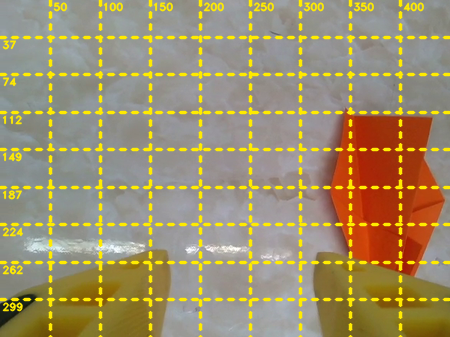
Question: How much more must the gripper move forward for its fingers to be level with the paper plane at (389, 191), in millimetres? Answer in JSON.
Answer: {"answer_mm": 154}

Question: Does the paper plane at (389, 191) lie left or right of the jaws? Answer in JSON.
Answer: {"answer": "right"}

